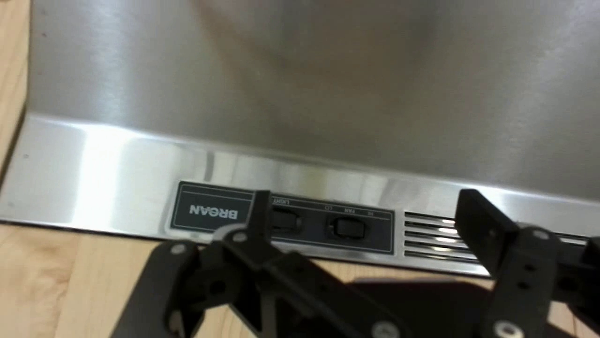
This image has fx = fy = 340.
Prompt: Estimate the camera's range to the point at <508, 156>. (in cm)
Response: 22.5

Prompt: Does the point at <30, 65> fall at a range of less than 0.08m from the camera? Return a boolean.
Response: False

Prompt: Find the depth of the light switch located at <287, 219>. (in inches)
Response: 8.7

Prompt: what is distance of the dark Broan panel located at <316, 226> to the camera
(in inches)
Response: 8.8

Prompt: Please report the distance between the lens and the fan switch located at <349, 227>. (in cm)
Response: 22.5

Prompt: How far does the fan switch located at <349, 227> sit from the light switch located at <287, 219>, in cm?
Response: 4.1

